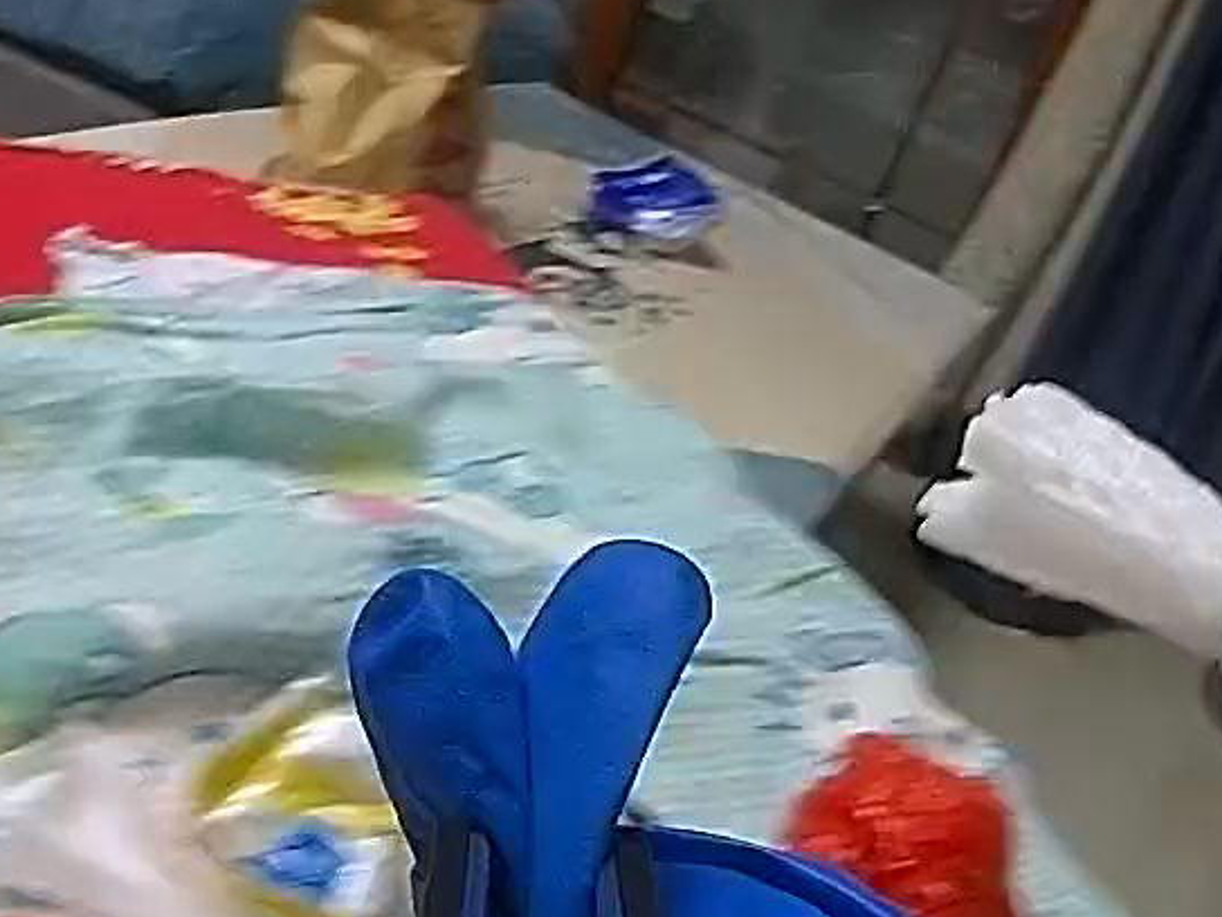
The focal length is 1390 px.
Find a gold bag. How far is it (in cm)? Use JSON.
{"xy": [382, 104], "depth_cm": 105.6}
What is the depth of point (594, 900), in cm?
10.7
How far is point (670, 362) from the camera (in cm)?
110.2
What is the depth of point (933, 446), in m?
2.173
